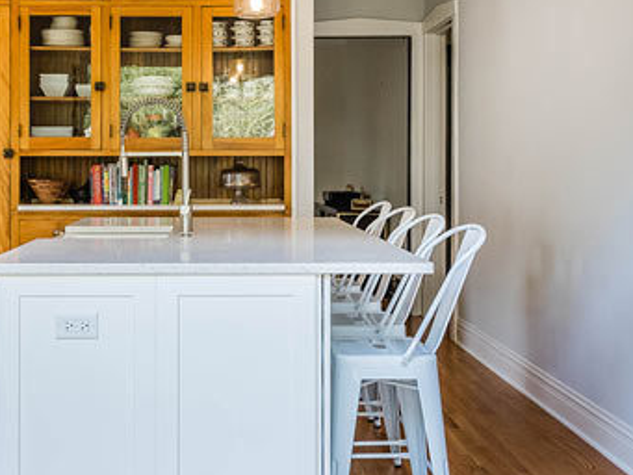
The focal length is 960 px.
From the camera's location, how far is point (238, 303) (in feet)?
8.45

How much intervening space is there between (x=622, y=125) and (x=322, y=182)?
14.7 feet

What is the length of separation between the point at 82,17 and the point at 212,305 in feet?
10.6

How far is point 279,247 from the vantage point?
3.00 meters

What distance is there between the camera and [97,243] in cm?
306

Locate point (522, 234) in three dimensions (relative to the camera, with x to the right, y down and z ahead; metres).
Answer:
(1.01, -0.03, 4.99)

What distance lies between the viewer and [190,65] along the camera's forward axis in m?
5.32

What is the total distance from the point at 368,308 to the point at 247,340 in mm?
1061

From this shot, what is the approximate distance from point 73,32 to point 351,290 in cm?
233

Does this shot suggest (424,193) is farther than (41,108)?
Yes

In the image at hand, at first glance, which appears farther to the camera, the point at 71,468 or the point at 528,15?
the point at 528,15

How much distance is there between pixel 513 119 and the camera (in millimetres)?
5058

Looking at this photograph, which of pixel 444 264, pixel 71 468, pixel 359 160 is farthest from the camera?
pixel 359 160

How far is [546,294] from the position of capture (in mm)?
4656

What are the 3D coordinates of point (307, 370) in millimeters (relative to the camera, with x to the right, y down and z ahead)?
(-34, 342, 2603)

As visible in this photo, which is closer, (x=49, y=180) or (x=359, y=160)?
(x=49, y=180)

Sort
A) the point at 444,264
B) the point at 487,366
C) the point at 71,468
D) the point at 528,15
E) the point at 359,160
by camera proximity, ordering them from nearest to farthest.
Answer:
1. the point at 71,468
2. the point at 528,15
3. the point at 487,366
4. the point at 444,264
5. the point at 359,160

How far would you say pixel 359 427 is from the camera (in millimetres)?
4285

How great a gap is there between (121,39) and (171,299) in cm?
313

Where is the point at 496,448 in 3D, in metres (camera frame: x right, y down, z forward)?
(0.69, 0.81, 4.00)

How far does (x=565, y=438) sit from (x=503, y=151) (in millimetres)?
1663

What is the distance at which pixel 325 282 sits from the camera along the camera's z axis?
2618 millimetres

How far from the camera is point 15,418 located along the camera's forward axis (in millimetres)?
2526
